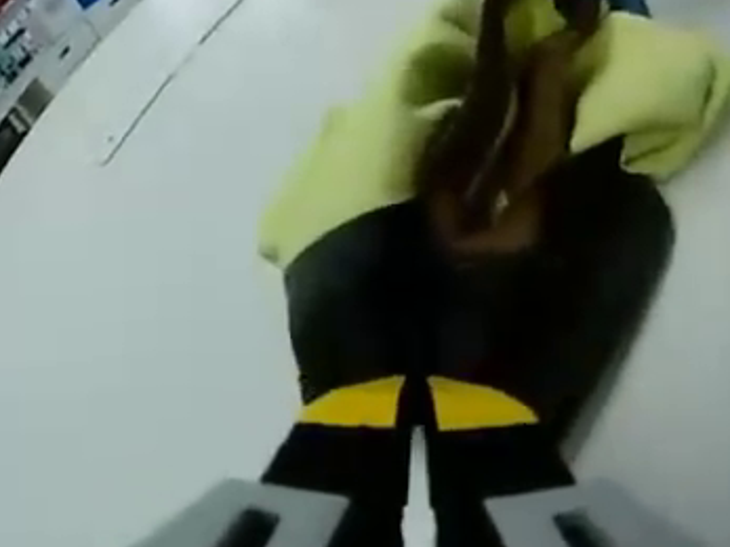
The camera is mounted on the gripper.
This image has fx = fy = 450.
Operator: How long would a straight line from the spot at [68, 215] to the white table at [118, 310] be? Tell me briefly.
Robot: Estimated: 8.0 inches.
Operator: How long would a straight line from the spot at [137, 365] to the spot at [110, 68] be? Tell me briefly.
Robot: Estimated: 24.7 inches.
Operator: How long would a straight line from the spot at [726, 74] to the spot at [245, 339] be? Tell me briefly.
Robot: Estimated: 10.2 inches.
